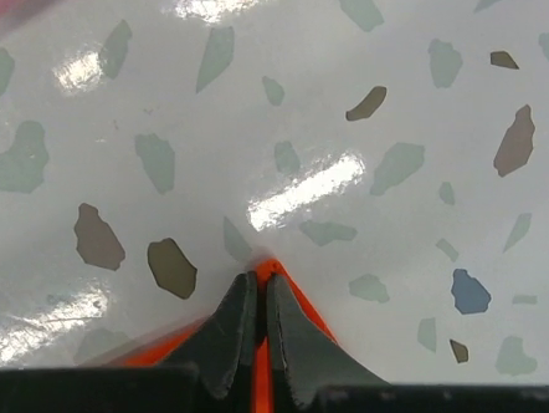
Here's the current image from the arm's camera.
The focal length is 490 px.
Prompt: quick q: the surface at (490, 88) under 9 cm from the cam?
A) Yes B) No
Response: B)

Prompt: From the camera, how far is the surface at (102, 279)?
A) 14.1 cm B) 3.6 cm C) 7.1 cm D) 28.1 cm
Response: A)

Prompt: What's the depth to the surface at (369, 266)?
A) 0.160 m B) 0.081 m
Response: A)

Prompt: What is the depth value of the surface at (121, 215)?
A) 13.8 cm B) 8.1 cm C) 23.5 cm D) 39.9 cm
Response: A)

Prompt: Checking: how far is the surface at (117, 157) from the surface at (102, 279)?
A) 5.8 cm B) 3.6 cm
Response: B)

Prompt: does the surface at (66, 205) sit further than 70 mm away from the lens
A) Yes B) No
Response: A)

